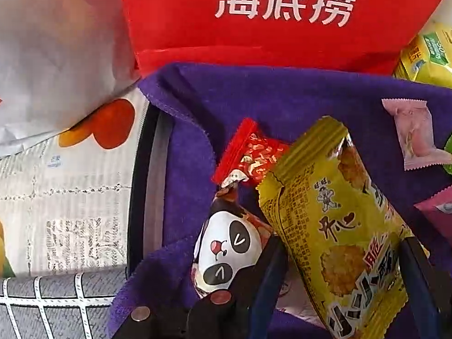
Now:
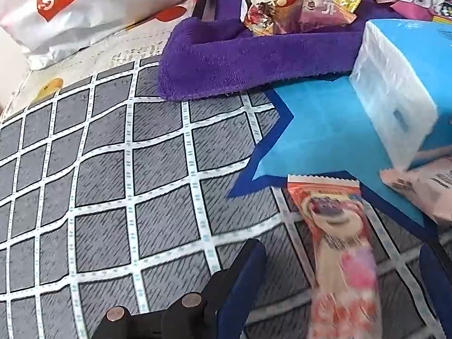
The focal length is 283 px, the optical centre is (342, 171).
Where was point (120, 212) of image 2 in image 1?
out of view
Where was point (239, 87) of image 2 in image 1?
out of view
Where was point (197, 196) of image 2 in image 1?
out of view
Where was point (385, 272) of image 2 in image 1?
out of view
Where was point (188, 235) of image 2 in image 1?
out of view
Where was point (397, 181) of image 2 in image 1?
out of view
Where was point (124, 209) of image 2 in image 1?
out of view
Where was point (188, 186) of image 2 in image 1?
out of view
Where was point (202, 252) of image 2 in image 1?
out of view
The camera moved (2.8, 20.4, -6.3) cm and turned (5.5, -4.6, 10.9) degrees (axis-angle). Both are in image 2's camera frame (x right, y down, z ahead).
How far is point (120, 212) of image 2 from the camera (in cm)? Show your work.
Match in image 1: out of view, so can't triangulate
Depth ≈ 11.6 cm
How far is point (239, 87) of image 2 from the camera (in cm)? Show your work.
Match in image 1: out of view, so can't triangulate
Depth ≈ 16.6 cm
